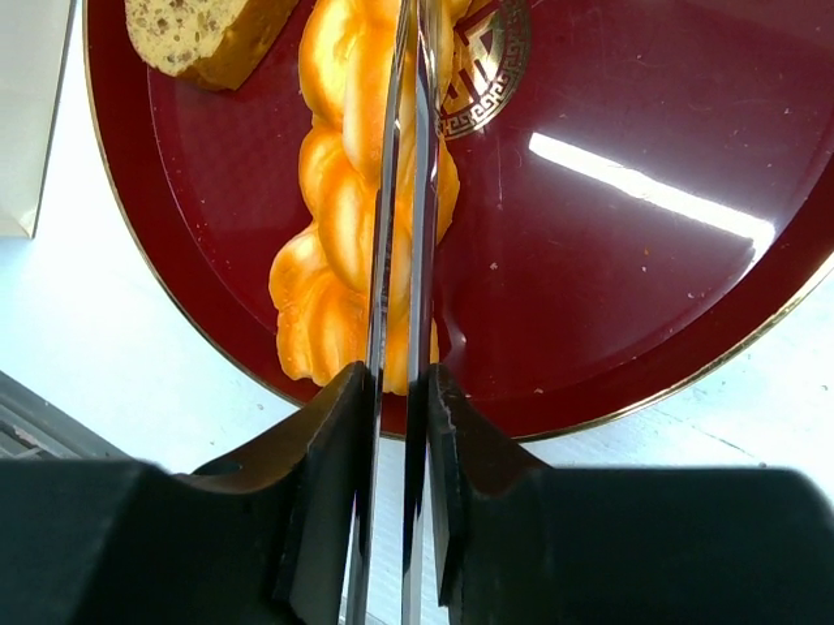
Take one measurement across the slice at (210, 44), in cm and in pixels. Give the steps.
True size ~ 5.6 cm
Opposite edges: (133, 44), (271, 44)
Apparent size = 271 - 133 = 138 px
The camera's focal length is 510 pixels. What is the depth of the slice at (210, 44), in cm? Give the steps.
Distance = focal length * true size / apparent size = 510 * 5.6 / 138 = 20.7 cm
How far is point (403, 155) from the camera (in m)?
0.15
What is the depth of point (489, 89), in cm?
19.2
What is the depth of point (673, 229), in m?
0.18
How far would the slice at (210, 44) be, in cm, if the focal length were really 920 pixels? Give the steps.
Distance = focal length * true size / apparent size = 920 * 5.6 / 138 = 37.3 cm
